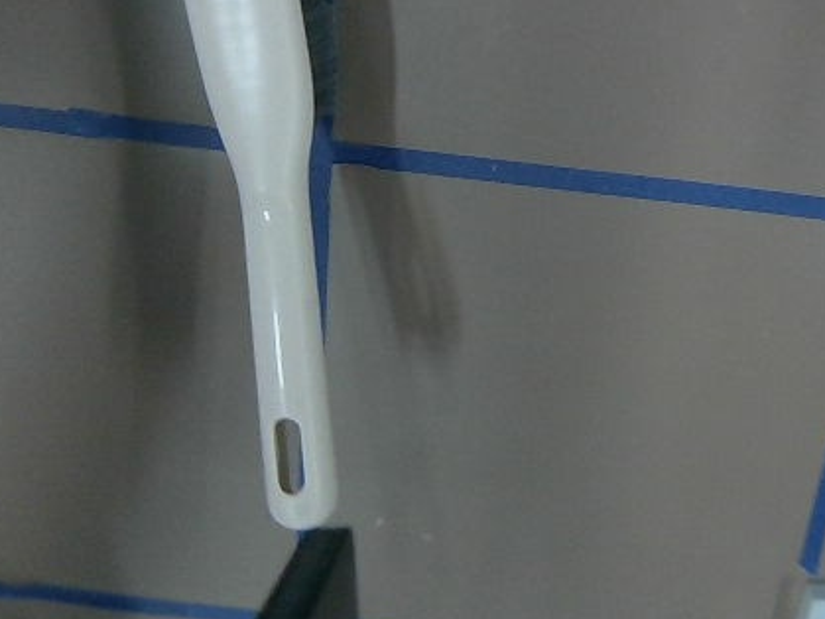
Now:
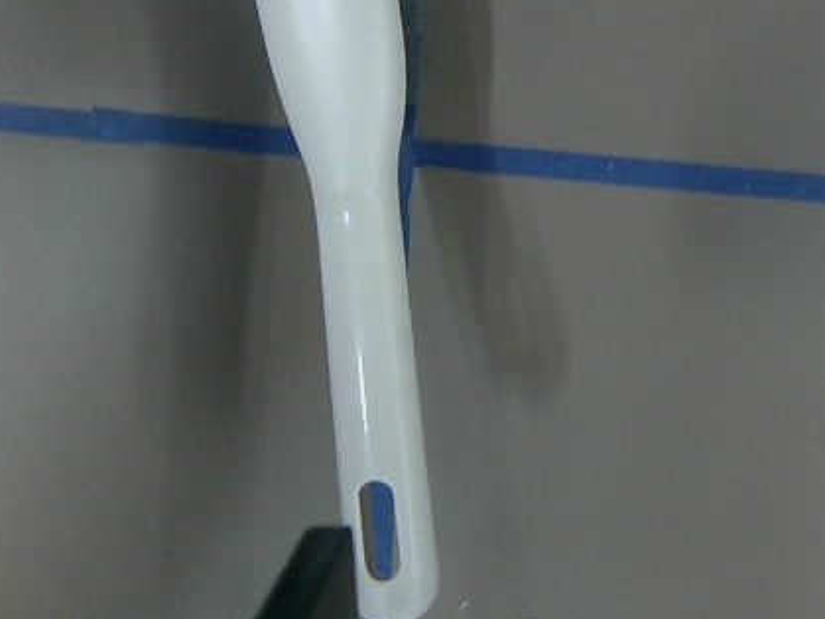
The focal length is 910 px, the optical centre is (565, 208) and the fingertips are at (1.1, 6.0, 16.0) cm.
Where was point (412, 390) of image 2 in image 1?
[317, 348]
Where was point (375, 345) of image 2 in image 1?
[287, 314]
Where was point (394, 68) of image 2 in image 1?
[305, 95]
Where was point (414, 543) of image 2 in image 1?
[316, 466]
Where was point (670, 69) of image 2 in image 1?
[543, 90]
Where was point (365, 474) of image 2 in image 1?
[279, 413]
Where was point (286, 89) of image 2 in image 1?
[218, 112]
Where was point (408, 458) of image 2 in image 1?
[313, 401]
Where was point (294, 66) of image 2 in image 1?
[222, 92]
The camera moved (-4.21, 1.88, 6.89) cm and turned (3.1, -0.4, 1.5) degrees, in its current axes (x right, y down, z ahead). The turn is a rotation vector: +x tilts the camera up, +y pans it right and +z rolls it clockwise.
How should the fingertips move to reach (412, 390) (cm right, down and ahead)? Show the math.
In image 1: (317, 348)
Lens distortion: small
Without the rotation = (317, 348) rotated by (-3.1, 0.4, -1.5) degrees = (326, 405)
Parallax in x = 326 - 412 = -86 px
Pixels from centre = 326 - 565 = -239 px
Depth = (focal length * move right - pixels from centre * move ahead) / parallax = (910 * (-4.21) - (-239) * 6.89) / (-86) = (-3831.1 - (-1646.71)) / (-86) = -2184.39 / (-86) = 25.4 cm
Right of the camera = (x - centre x) * depth / focal length = (412 - 565) * 25.4 / 910 = -4.3 cm
Down from the camera = (y - centre y) * depth / focal length = (390 - 208) * 25.4 / 910 = 5.1 cm
Offset = (right, down, depth) - fingertips = (-4.3, 5.1, 25.4) - (1.1, 6.0, 16.0) = (-5.4, -0.9, 9.4) cm
Would closing now pinch that exact spot? no
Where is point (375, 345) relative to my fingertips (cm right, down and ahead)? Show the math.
In image 1: (287, 314)
Lens distortion: small
Without the rotation = (287, 314) rotated by (-3.1, 0.4, -1.5) degrees = (295, 371)
Parallax in x = 295 - 375 = -80 px
Pixels from centre = 295 - 565 = -270 px
Depth = (focal length * move right - pixels from centre * move ahead) / parallax = (910 * (-4.21) - (-270) * 6.89) / (-80) = (-3831.1 - (-1860.3)) / (-80) = -1970.8 / (-80) = 24.6 cm
Right of the camera = (x - centre x) * depth / focal length = (375 - 565) * 24.6 / 910 = -5.1 cm
Down from the camera = (y - centre y) * depth / focal length = (345 - 208) * 24.6 / 910 = 3.7 cm
Offset = (right, down, depth) - fingertips = (-5.1, 3.7, 24.6) - (1.1, 6.0, 16.0) = (-6.2, -2.3, 8.6) cm
Would closing now pinch that exact spot? no
